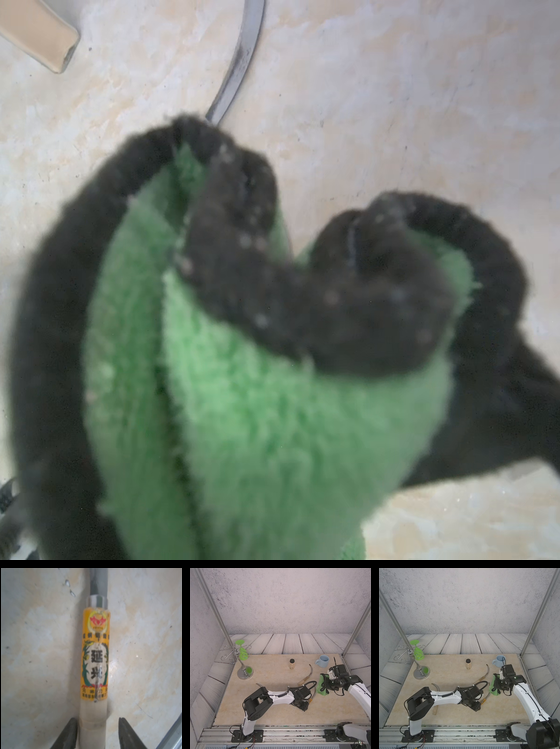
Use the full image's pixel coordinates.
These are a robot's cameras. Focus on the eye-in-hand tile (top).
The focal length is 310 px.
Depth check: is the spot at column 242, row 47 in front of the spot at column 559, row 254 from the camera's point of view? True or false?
False
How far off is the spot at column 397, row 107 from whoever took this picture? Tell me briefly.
Looks like 228 millimetres.
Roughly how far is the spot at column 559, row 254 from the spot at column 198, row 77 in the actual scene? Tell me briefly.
Around 269 millimetres.
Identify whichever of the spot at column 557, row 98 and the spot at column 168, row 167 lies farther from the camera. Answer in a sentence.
The spot at column 557, row 98, it's more distant.
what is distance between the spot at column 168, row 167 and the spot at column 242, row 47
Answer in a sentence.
I'd say 226 millimetres.
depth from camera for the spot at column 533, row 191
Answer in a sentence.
I'd estimate 215 millimetres.
